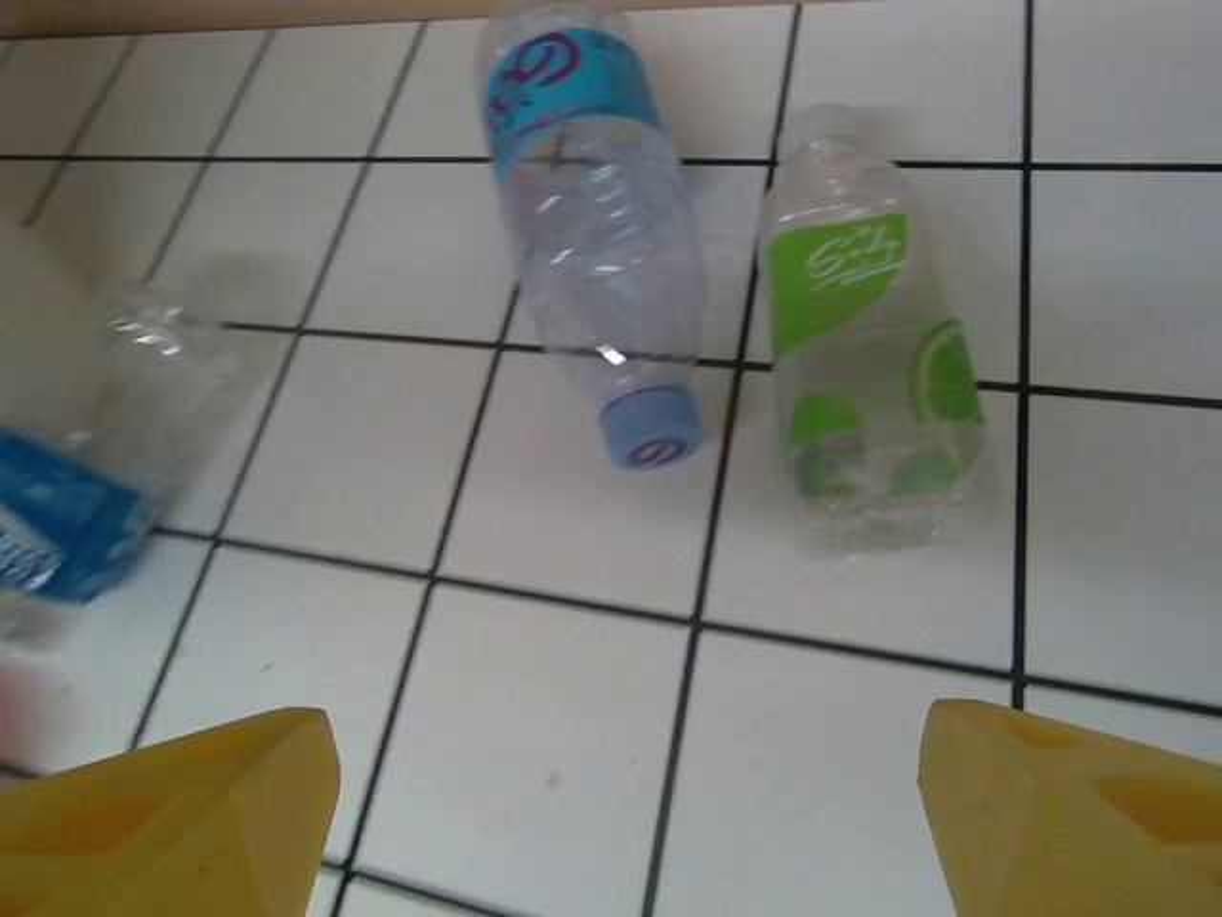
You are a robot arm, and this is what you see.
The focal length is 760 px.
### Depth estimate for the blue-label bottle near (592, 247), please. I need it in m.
About 0.265 m from the camera.

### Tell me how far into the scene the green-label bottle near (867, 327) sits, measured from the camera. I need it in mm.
The depth is 220 mm.

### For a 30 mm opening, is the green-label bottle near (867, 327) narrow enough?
Nope.

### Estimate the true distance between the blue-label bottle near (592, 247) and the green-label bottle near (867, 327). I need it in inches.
Just about 3.9 in.

